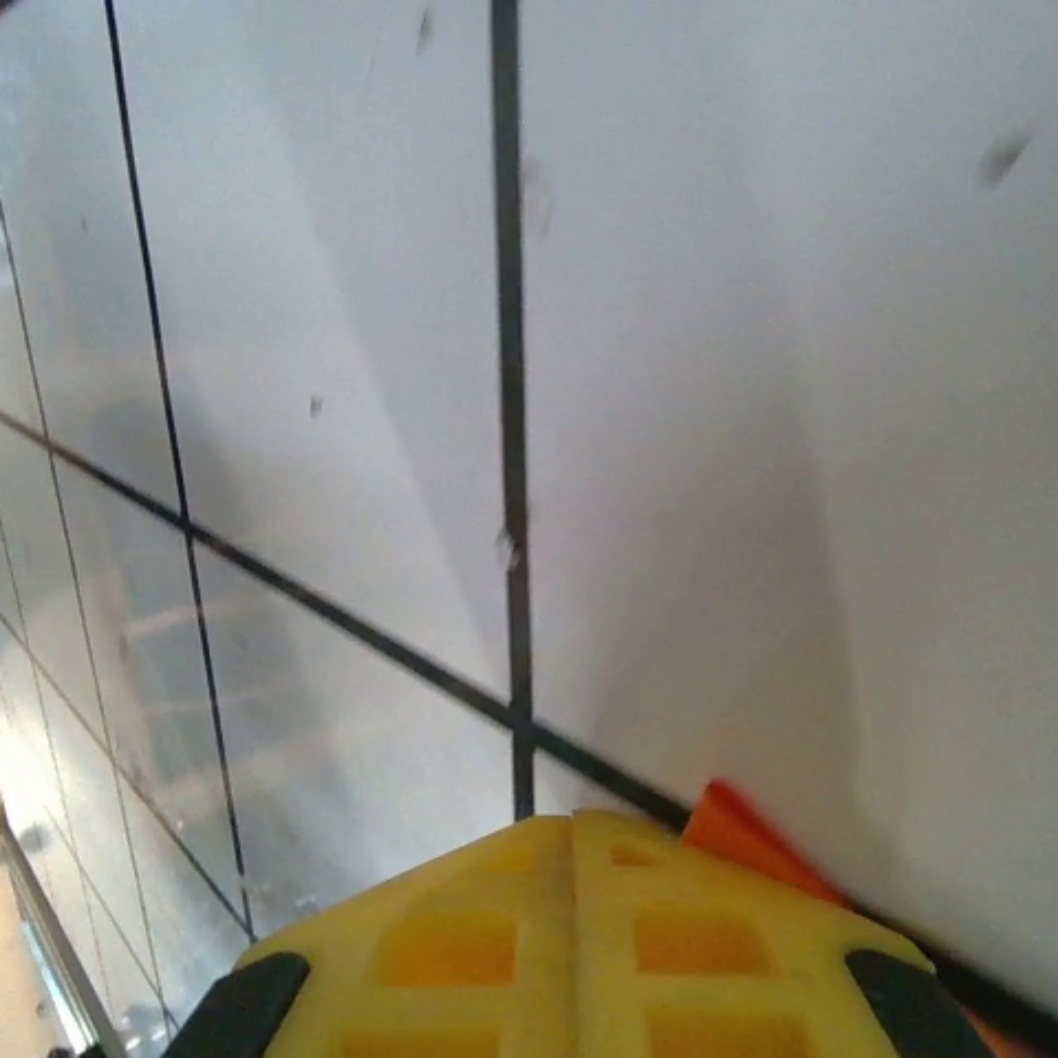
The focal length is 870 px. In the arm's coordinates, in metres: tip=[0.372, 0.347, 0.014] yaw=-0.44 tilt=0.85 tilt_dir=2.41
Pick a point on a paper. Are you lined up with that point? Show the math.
Paper: pixel (741, 834)
Spot straight below the gripper: (590, 848)
Error right in the picture: about 0.021 m
Error up in the picture: about 0.012 m
Picture right, in the arm's axes = (cos(yaw), sin(yaw)) = (cos(-0.44), sin(-0.44)) = (0.905, -0.426)
Picture up, in the arm's axes = (-sin(yaw), cos(yaw)) = (0.426, 0.905)
Move = error right * picture right + error up * picture up = 0.021 * (0.905, -0.426) + 0.012 * (0.426, 0.905) = (0.024, 0.002) m
Target = tip + move = (0.372, 0.347) + (0.024, 0.002) = (0.396, 0.349) m
Distance to move = sqrt(0.024^2 + 0.002^2) = 0.024 m
Lined up (within 0.02 m)? 0.024 >= 0.02, so no
